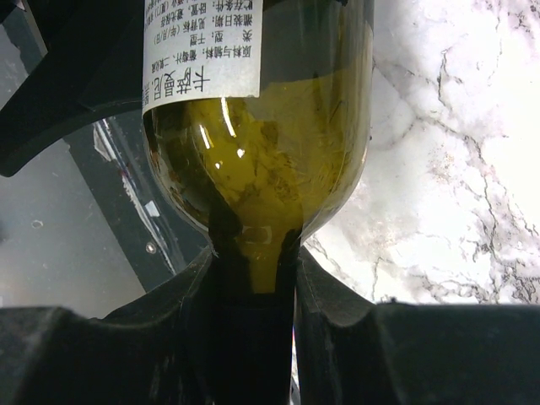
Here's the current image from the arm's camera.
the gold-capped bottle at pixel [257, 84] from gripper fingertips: 8.6 centimeters.
